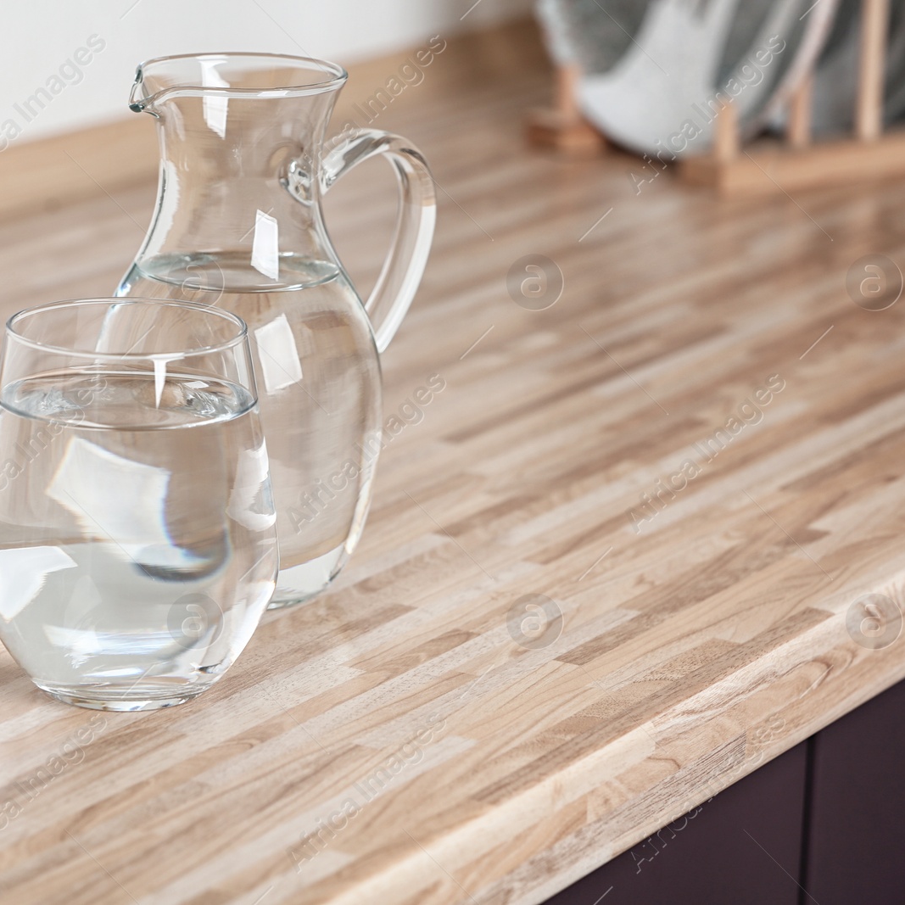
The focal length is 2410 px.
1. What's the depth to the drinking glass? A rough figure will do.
roughly 73 cm
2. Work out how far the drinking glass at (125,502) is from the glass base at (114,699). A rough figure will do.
roughly 8 cm
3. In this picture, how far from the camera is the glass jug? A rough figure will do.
roughly 82 cm
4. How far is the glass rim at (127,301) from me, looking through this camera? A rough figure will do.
roughly 79 cm
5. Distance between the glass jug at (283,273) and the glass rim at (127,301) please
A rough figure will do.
roughly 6 cm
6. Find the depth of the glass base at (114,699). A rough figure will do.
roughly 78 cm
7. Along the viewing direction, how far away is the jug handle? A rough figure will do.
roughly 87 cm
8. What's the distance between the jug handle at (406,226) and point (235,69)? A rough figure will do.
roughly 9 cm
